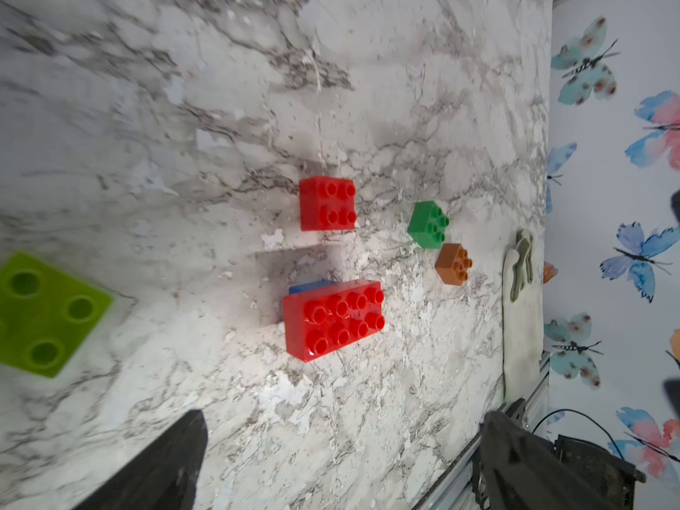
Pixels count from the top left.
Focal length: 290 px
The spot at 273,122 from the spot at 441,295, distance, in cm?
About 24 centimeters
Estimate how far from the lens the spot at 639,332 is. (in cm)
About 56 centimeters
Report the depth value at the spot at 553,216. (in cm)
About 66 centimeters
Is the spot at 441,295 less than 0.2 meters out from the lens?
No
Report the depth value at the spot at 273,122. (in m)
About 0.18 meters
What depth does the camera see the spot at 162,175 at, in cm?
About 14 centimeters
